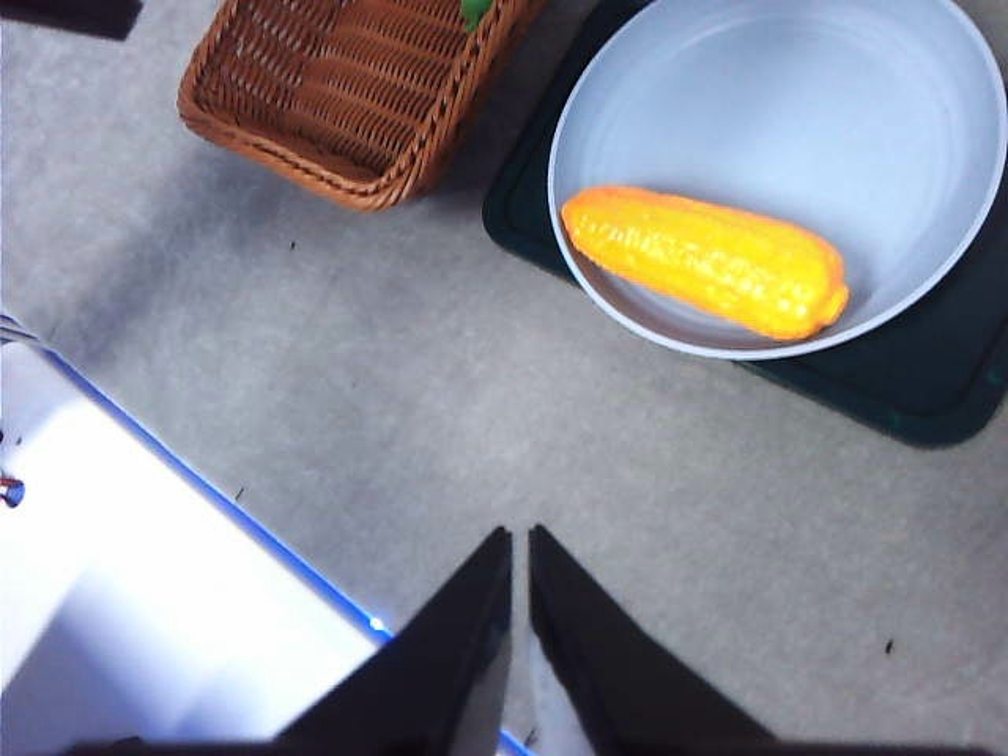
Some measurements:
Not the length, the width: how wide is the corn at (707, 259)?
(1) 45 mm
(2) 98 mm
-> (1)
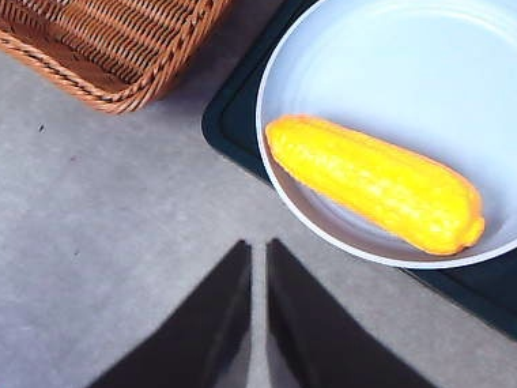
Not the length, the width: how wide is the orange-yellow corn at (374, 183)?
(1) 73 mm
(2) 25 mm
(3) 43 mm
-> (3)
